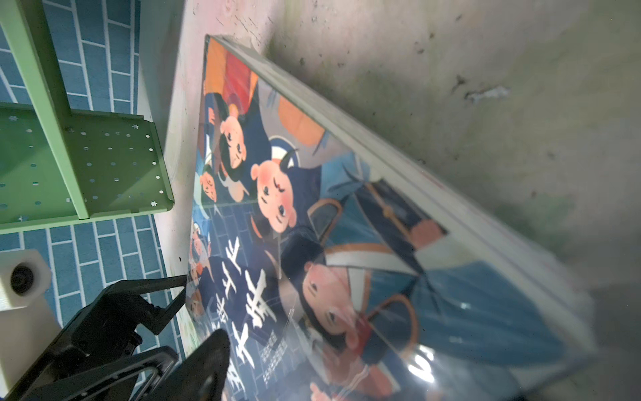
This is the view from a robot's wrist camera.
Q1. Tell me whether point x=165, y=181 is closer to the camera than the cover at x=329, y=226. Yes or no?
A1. no

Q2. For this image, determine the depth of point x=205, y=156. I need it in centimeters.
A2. 14.5 cm

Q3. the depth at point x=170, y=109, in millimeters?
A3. 365 mm

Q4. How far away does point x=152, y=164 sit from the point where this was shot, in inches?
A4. 17.4 in

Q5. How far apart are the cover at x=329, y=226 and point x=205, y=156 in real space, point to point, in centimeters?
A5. 10.7 cm

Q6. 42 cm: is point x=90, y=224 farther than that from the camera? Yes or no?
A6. yes

